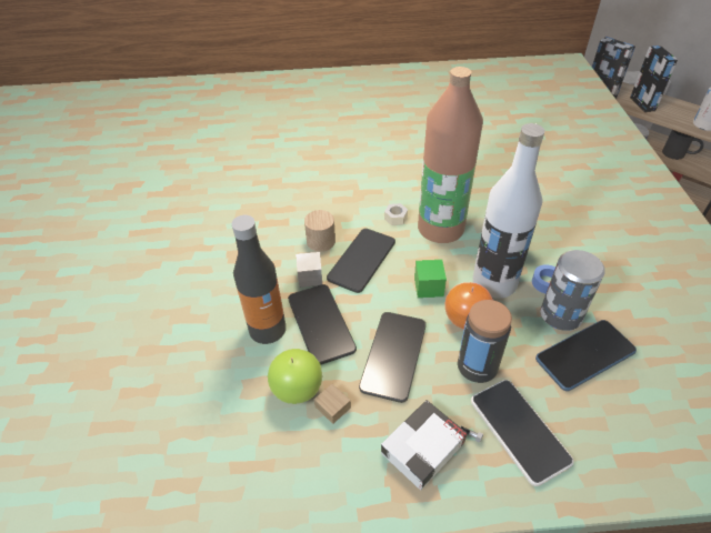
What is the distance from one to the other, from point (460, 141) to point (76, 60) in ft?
3.524

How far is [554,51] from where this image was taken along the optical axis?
147.6 cm

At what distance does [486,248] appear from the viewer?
2.819 ft

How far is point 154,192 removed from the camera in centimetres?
112.3

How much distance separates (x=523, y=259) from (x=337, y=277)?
307mm

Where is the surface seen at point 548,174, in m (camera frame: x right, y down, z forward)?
(0.396, -0.188, 1.136)

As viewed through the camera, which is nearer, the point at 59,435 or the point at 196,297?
the point at 59,435

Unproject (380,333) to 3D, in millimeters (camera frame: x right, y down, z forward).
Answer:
(39, 105, 865)

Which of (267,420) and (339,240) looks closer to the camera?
(267,420)

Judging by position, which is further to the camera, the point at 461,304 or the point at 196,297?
the point at 196,297

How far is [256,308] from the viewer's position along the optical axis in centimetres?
79.9

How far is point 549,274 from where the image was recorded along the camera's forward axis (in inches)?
37.21

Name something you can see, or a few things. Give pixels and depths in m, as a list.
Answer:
- phone [321, 324]: 0.879 m
- bottle [257, 284]: 0.764 m
- block [309, 269]: 0.917 m

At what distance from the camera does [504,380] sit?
2.639ft

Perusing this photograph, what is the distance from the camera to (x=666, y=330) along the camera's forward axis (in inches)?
34.18

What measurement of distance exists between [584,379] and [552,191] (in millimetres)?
436

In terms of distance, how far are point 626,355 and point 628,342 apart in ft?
0.087

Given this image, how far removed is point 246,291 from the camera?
0.774 metres
